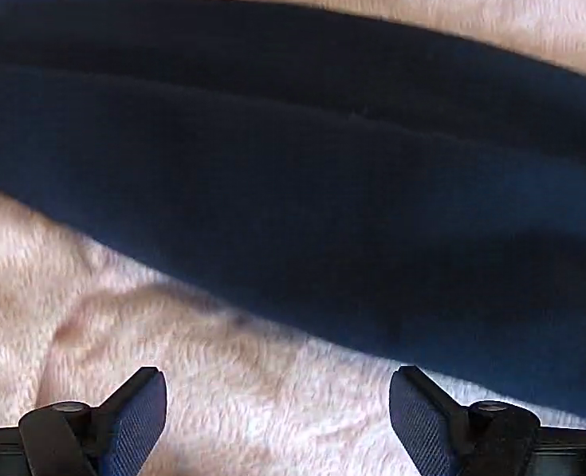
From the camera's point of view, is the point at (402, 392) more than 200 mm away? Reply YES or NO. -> NO.
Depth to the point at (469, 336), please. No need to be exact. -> Roughly 182 mm.
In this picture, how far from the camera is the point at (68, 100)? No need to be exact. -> Roughly 218 mm.
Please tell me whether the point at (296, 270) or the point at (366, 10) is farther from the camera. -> The point at (366, 10).
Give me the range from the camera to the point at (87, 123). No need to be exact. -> Roughly 216 mm.
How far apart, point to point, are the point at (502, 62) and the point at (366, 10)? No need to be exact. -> Roughly 70 mm.
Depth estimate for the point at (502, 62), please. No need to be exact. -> Roughly 232 mm.
